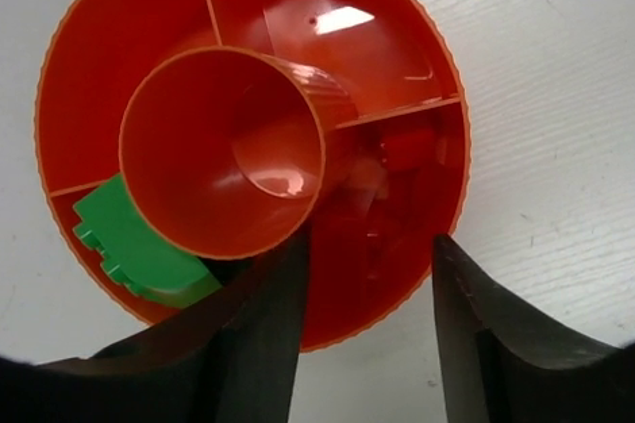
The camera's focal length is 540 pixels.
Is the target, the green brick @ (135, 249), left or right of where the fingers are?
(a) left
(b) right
(a) left
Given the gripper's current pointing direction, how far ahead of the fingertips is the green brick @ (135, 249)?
0.008 m
